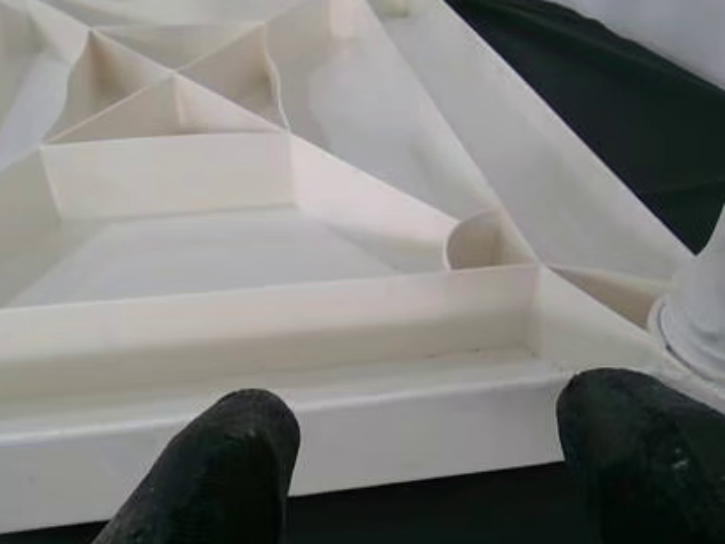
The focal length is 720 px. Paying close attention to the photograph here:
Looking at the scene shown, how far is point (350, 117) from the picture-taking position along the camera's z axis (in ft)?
1.171

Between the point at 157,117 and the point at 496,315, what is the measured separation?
0.181 meters

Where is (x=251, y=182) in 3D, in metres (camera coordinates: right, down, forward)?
(-0.044, -0.035, 0.290)

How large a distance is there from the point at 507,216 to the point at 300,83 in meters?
0.184

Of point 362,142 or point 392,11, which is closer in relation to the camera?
point 362,142

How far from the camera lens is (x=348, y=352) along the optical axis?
208 mm

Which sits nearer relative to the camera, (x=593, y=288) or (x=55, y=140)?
(x=593, y=288)

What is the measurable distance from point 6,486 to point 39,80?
290 mm

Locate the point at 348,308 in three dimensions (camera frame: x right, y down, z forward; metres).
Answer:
(-0.004, 0.010, 0.202)

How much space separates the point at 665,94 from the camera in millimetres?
440

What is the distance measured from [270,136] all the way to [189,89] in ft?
0.183

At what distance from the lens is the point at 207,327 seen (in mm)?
197

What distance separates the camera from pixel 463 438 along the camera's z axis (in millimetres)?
176

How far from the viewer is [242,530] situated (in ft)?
0.231

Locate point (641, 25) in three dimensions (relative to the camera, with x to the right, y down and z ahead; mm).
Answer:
(220, -194, 576)

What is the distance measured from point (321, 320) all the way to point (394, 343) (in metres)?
0.023

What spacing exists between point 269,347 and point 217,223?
0.093m

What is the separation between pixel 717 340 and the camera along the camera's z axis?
6.61 inches

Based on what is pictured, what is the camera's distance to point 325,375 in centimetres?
20.5

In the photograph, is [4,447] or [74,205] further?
[74,205]

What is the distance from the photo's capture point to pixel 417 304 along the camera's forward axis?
206 mm

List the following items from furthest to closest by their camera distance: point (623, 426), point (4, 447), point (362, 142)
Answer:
1. point (362, 142)
2. point (4, 447)
3. point (623, 426)

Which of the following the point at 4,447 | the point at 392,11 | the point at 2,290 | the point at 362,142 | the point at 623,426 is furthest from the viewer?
the point at 392,11
